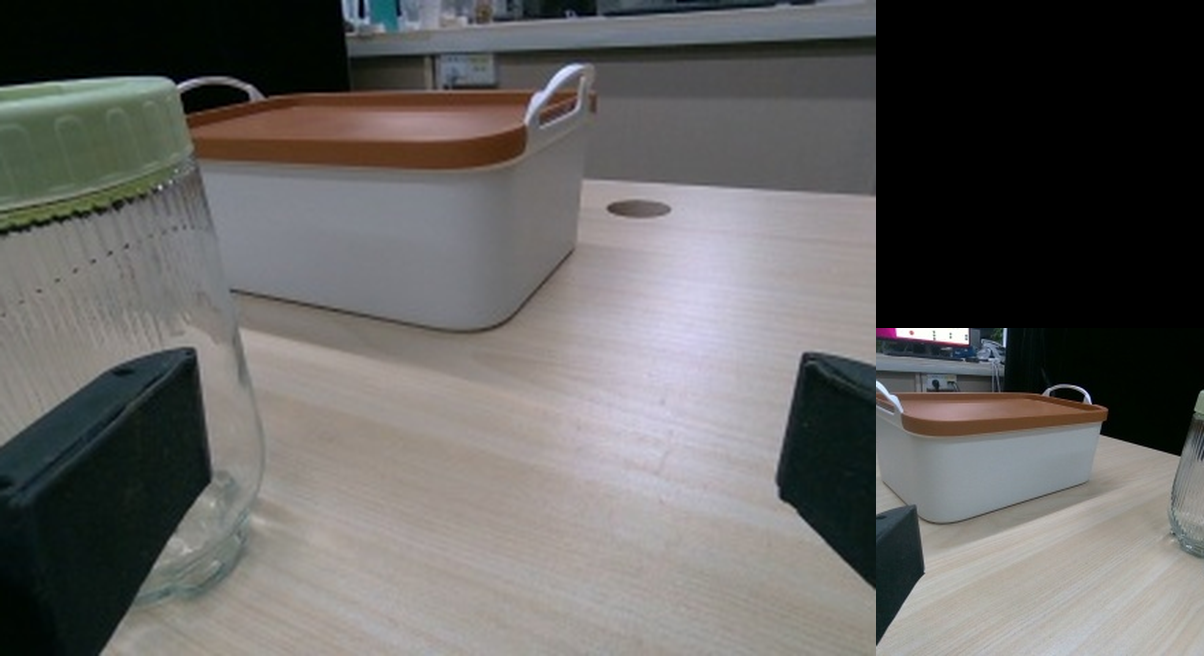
Let me know the depth of the jar at (61, 329).
Roughly 4.8 in.

Point (690, 422) from the jar at (61, 329), distance?
8.2 in

Camera distance of point (299, 149)?
Roughly 11.4 in from the viewpoint.

Please identify which of point (400, 531) and point (143, 553) is nearest the camera.
The closer one is point (143, 553).

